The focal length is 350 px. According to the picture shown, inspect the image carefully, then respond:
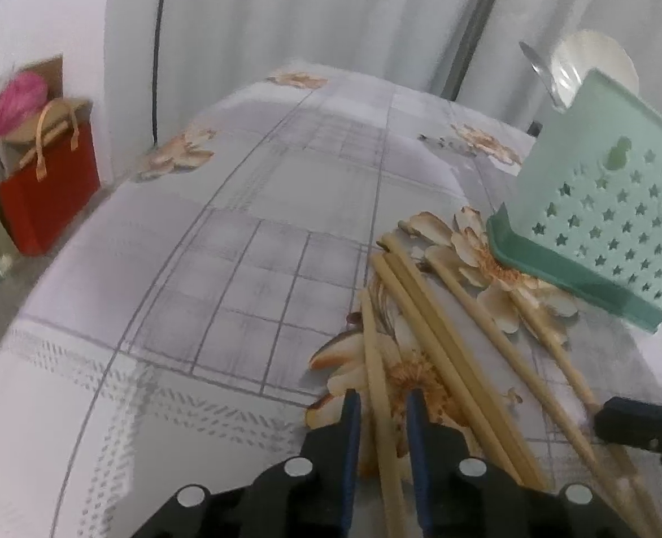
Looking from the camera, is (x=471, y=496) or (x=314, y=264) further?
(x=314, y=264)

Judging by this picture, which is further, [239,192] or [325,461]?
[239,192]

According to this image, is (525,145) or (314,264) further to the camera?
(525,145)

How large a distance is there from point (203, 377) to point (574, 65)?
28.4cm

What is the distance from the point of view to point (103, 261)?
15.3 cm

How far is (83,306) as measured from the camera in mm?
132

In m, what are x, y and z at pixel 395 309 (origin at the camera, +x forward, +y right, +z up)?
(0.165, 0.031, -0.020)

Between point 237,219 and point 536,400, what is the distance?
0.185 metres

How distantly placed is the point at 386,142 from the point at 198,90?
1.033 m

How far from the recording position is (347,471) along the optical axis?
0.241ft

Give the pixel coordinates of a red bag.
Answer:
(48, 187)

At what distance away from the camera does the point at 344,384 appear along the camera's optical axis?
0.132 metres

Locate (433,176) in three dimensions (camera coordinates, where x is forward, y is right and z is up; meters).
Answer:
(0.283, 0.085, 0.081)

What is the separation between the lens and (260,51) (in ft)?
3.099

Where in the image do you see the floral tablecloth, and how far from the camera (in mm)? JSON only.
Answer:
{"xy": [209, 278], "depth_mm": 158}

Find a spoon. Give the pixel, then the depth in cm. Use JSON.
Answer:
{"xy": [543, 69], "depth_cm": 17.1}

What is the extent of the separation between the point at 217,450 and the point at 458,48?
1.138 m

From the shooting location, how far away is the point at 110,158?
91.7cm

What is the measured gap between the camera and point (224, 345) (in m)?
0.134

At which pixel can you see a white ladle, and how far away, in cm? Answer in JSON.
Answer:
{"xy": [599, 60], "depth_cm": 15.2}

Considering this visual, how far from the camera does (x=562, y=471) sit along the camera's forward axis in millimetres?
112

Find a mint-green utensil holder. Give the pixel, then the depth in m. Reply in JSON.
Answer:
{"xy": [622, 210], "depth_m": 0.159}
